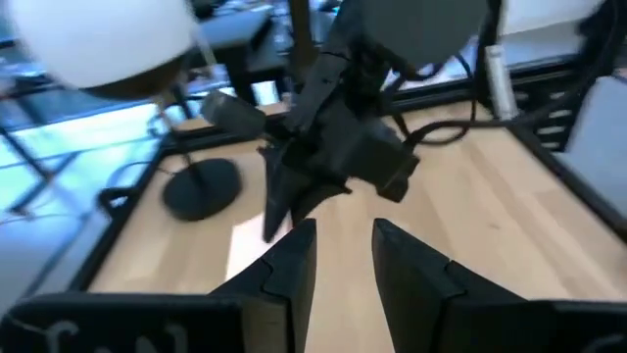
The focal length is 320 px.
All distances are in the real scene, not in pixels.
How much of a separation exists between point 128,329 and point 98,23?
0.429m

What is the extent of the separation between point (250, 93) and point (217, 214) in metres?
0.555

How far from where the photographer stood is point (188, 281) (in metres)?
0.448

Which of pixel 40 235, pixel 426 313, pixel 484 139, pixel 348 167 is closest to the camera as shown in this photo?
pixel 426 313

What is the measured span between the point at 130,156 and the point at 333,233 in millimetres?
2608

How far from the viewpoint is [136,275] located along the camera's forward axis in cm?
47.3

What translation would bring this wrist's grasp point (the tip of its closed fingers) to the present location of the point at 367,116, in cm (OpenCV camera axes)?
(2.5, -6.2, 10.7)

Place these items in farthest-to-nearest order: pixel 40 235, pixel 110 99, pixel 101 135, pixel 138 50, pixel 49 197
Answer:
pixel 101 135
pixel 49 197
pixel 40 235
pixel 110 99
pixel 138 50

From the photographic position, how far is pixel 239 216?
536 mm

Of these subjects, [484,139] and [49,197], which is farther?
[49,197]

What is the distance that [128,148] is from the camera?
2.668 metres

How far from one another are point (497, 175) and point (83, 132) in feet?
11.880

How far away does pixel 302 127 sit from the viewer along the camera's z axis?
23.3 centimetres

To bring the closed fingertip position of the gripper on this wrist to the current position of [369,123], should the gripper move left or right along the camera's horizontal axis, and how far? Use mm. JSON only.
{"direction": "right", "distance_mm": 25}

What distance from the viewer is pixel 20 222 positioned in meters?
2.130

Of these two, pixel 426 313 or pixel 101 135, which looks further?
pixel 101 135

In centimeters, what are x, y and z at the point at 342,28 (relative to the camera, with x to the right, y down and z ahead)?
(2.0, -11.5, 24.0)

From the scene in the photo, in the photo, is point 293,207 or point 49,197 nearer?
point 293,207

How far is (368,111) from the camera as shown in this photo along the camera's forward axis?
22.1cm

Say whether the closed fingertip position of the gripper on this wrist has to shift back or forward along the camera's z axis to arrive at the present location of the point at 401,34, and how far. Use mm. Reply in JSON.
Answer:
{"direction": "forward", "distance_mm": 70}

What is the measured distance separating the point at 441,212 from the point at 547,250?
0.132 m

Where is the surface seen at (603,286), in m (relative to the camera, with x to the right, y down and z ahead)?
(0.309, 0.115, 0.338)

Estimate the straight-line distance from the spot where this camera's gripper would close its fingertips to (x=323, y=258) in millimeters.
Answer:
339

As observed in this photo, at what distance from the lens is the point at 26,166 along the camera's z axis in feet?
8.876

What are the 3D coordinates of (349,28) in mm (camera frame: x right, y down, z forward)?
(24, -112, 234)

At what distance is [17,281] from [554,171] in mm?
2406

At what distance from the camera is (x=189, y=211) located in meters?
0.534
